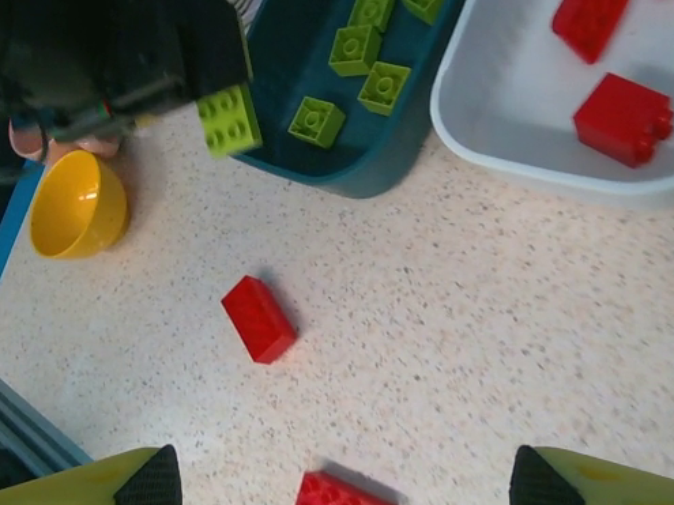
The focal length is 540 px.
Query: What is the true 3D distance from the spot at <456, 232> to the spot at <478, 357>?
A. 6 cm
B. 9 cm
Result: B. 9 cm
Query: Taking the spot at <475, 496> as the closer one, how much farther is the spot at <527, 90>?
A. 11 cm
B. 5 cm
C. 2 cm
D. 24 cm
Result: B. 5 cm
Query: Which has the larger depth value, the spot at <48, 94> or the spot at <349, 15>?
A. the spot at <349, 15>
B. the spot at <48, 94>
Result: A. the spot at <349, 15>
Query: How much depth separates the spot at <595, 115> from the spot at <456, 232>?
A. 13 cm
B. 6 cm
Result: B. 6 cm
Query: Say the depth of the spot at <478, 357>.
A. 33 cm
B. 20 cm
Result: A. 33 cm
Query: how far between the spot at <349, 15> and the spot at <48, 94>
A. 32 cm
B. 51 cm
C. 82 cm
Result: A. 32 cm
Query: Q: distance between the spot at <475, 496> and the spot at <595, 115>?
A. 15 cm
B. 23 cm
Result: B. 23 cm
